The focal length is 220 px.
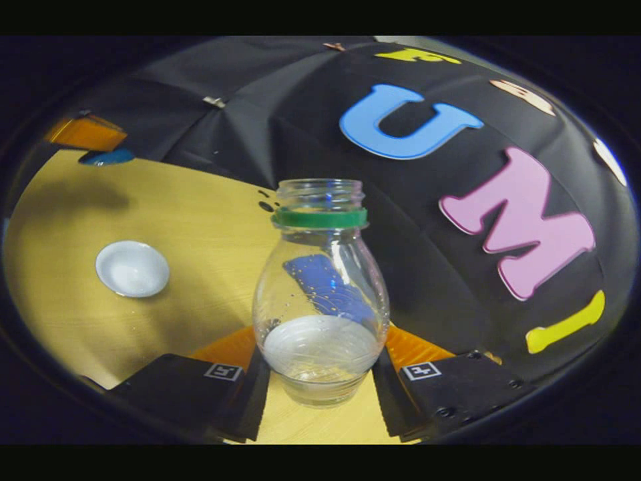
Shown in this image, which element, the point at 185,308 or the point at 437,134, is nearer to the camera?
the point at 185,308

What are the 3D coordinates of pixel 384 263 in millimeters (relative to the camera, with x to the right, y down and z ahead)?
(182, 70, 597)

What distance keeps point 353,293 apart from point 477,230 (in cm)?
51.3

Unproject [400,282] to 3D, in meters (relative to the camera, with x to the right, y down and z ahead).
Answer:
(0.223, 0.128, 0.571)

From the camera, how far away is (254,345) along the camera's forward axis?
0.338 ft

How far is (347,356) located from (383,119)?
26.98 inches

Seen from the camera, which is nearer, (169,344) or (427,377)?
(427,377)

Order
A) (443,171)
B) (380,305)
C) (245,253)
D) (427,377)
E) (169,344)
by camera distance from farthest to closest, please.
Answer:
(443,171) → (245,253) → (169,344) → (380,305) → (427,377)

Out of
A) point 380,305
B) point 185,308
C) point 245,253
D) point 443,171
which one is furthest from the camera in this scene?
point 443,171

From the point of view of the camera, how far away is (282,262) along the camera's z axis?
8.6cm

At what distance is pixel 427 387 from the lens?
0.056 metres

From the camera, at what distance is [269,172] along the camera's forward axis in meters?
0.787

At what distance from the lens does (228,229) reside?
0.385m

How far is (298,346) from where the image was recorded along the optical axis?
8.2 cm

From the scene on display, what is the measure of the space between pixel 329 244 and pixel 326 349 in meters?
0.050

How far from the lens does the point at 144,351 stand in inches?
5.09

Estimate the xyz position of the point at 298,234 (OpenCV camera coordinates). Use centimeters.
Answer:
(-0.8, -0.3, 8.4)

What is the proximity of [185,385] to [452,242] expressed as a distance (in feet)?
1.884

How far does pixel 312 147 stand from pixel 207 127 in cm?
39.4

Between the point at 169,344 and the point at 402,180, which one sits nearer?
the point at 169,344

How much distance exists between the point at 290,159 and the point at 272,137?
0.140 metres

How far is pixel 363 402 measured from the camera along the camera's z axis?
0.805 ft

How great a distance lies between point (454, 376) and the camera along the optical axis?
0.195 ft
